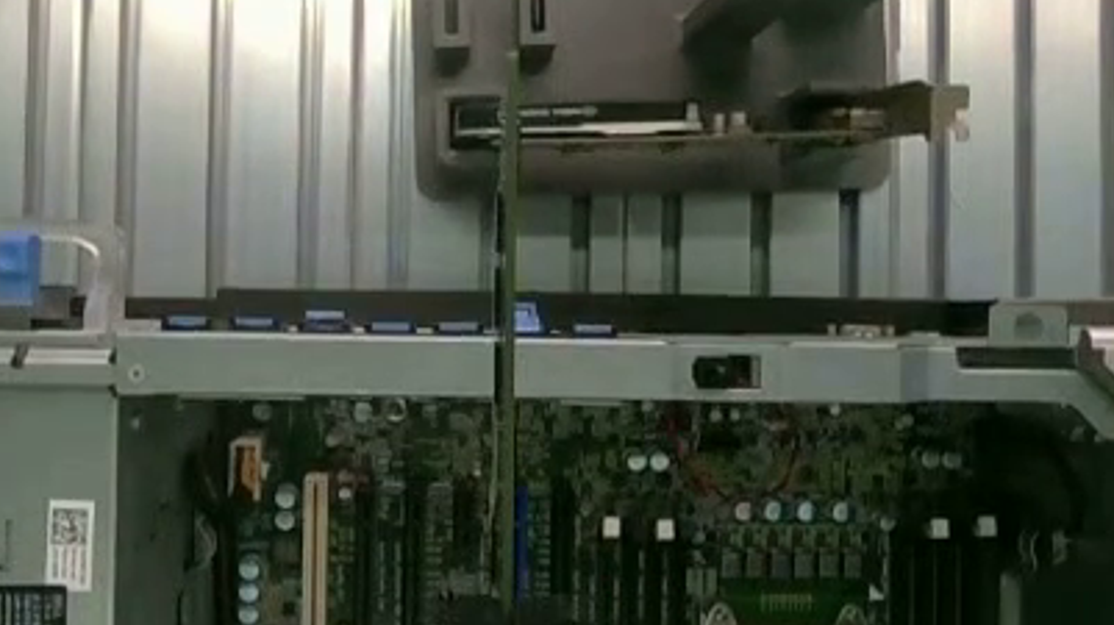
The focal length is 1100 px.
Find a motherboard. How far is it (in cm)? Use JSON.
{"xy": [754, 565], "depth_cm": 45.2}
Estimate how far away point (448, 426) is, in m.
0.455
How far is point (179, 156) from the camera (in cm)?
47.3
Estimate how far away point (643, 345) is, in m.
0.310
